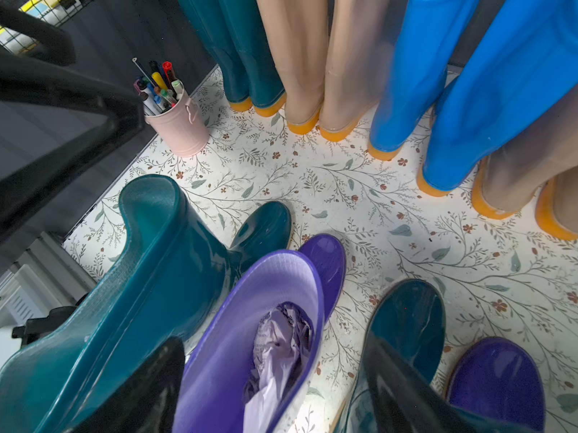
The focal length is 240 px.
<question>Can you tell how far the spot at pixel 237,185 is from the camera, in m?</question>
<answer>0.475 metres</answer>
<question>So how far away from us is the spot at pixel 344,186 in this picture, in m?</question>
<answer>0.446 metres</answer>
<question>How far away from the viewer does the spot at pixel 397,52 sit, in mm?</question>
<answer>277 millimetres</answer>
